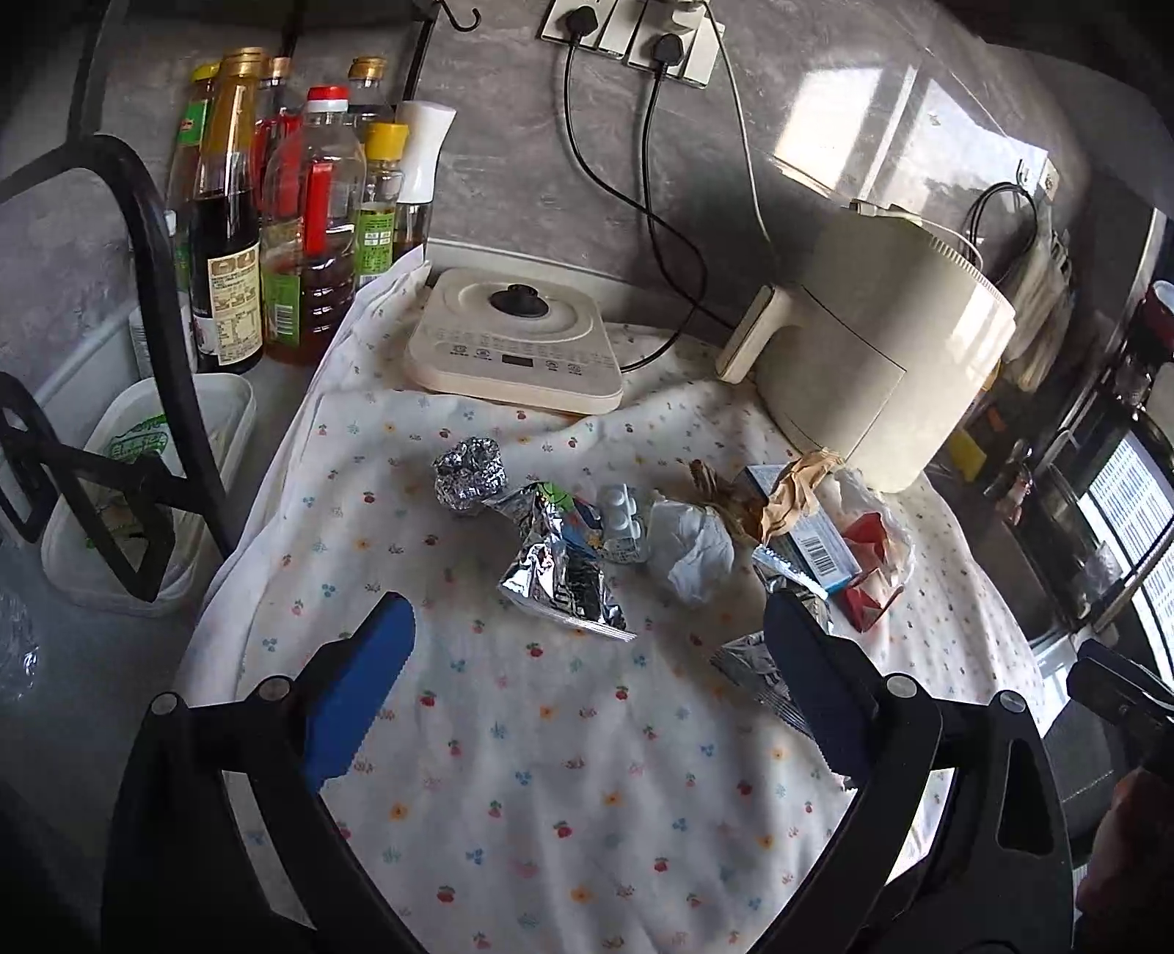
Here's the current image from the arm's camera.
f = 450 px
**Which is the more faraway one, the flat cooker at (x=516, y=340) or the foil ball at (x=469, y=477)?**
Out of the flat cooker at (x=516, y=340) and the foil ball at (x=469, y=477), the one further from the camera is the flat cooker.

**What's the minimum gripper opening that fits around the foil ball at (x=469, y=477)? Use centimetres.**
Edge to edge, the foil ball at (x=469, y=477) spans 3.9cm.

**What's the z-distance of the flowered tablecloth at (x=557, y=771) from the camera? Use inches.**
From the viewpoint of this photo, the flowered tablecloth at (x=557, y=771) is 6.3in away.

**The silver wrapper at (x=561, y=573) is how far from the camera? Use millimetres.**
From the viewpoint of this photo, the silver wrapper at (x=561, y=573) is 220mm away.

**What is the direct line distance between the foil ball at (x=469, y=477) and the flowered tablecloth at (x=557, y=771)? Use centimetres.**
The distance of the foil ball at (x=469, y=477) from the flowered tablecloth at (x=557, y=771) is about 15.1cm.

